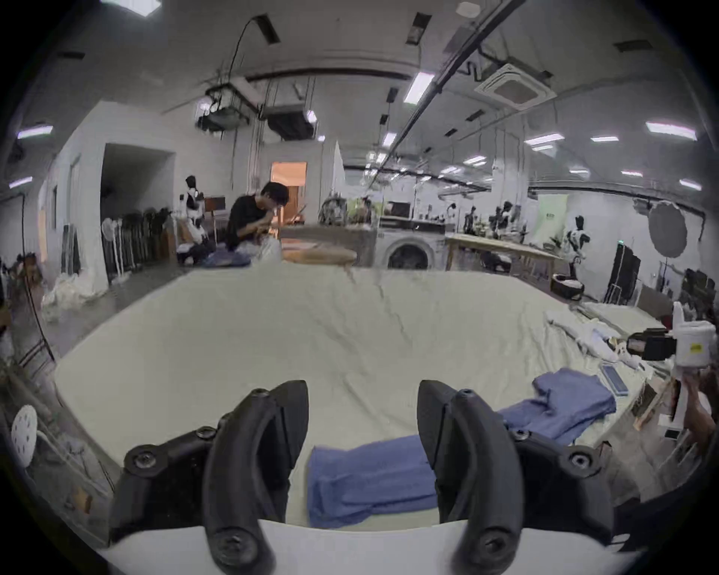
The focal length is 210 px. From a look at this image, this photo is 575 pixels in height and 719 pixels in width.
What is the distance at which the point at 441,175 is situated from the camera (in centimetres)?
731.8

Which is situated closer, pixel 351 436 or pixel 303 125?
pixel 351 436

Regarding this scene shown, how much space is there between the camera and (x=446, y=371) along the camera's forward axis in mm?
443

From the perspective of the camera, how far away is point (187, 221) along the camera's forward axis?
2.776 m

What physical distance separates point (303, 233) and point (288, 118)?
15.341ft

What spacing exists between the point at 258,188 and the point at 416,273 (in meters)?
6.460

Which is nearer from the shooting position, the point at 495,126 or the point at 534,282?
the point at 534,282

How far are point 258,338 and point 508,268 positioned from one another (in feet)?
16.615

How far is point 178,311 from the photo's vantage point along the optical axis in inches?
20.67

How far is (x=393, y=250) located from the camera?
5.692 ft

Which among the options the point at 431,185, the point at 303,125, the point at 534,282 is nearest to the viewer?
the point at 534,282

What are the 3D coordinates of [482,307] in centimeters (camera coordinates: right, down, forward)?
(50.2, 7.9, 77.8)

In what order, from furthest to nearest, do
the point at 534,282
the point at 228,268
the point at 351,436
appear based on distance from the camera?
the point at 534,282 → the point at 228,268 → the point at 351,436

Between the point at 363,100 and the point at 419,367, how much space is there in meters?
8.779

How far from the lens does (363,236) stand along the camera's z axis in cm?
181.9

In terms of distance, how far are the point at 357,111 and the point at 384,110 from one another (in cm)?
97.6

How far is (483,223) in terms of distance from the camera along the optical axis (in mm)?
6266

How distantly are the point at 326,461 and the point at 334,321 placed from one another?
0.408 metres

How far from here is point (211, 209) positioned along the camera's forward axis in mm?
4389

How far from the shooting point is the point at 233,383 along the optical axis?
34.3 centimetres

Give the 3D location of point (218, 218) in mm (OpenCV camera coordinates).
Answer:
(-3767, -1875, 4704)

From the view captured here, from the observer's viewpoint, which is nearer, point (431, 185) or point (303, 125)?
point (303, 125)

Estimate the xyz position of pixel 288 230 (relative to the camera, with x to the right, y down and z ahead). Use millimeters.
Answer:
(-609, -494, 1703)
